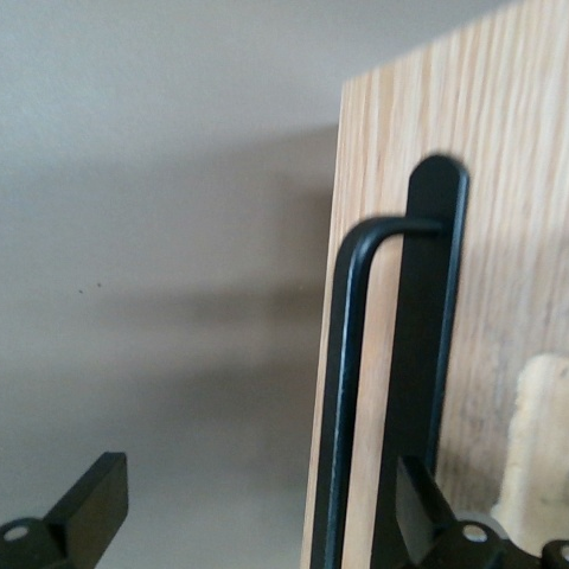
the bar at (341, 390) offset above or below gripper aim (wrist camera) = 17 mm up.
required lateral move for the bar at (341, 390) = Right.
